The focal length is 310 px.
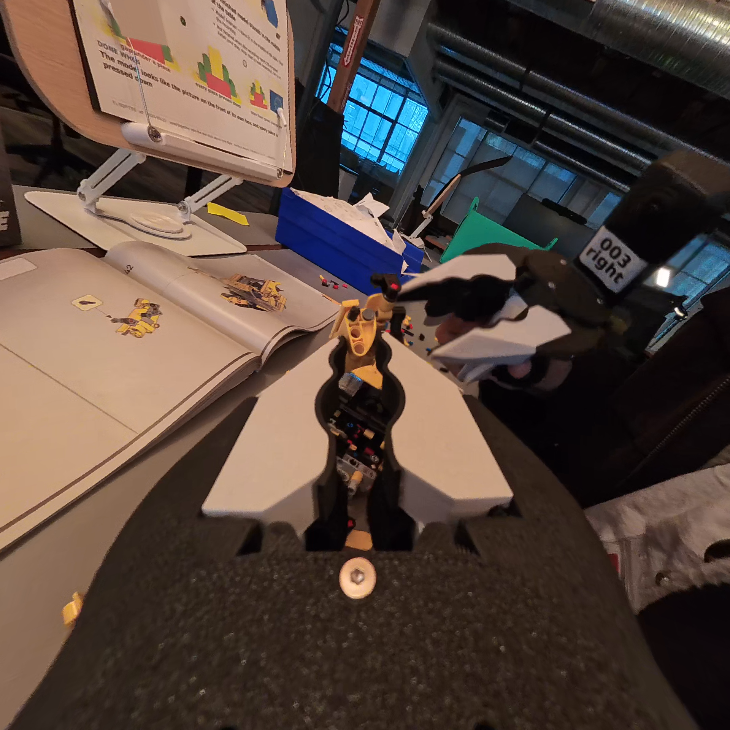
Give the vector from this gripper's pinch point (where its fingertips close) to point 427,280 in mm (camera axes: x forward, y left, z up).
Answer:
(28, -37, 35)

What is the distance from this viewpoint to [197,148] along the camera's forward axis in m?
0.327

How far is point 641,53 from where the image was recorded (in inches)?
98.71

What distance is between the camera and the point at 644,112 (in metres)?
3.872

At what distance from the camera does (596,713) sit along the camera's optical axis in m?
0.038

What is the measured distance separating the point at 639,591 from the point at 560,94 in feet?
19.841

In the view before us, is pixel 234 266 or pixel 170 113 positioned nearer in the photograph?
pixel 170 113

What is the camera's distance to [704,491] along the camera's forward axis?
0.208 m

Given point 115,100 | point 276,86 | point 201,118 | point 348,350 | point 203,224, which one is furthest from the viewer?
point 203,224

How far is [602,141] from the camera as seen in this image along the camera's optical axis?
4.547 m

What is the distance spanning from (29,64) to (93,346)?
0.210 metres

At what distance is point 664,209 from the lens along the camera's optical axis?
6.78 inches

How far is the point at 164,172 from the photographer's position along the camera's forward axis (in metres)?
2.832

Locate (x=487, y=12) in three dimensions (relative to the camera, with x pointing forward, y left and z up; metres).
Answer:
(4.044, -1.624, 4.657)

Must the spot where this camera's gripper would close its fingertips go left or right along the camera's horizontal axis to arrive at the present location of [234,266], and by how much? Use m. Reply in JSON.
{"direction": "left", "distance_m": 0.193}

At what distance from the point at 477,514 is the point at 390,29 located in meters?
6.520

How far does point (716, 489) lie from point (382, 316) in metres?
0.252

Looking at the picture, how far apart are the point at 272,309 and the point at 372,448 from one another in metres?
0.222

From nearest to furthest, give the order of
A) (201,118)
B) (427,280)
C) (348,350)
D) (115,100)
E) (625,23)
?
(348,350)
(427,280)
(115,100)
(201,118)
(625,23)

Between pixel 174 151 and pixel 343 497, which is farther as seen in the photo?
pixel 174 151

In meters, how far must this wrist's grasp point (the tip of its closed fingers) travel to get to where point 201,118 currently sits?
0.368

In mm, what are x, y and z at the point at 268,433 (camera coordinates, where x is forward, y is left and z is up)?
(81, 26, -18)

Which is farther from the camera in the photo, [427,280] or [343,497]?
[343,497]

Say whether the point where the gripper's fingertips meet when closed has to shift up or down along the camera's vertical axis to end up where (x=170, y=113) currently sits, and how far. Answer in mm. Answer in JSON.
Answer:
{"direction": "up", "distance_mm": 241}

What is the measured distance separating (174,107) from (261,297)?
20.6 centimetres

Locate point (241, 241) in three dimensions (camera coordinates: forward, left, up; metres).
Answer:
(0.552, 0.222, 0.223)

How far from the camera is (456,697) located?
0.039 metres
